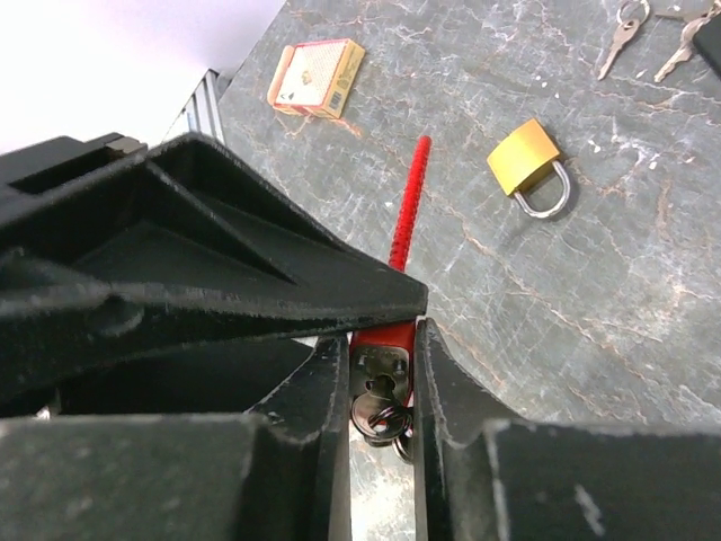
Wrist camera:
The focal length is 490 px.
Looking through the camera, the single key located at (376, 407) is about 130 mm away.
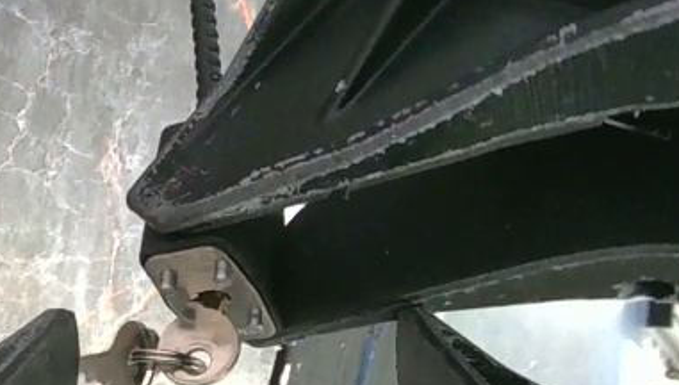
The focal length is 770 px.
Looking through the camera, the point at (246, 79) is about 135 mm away.
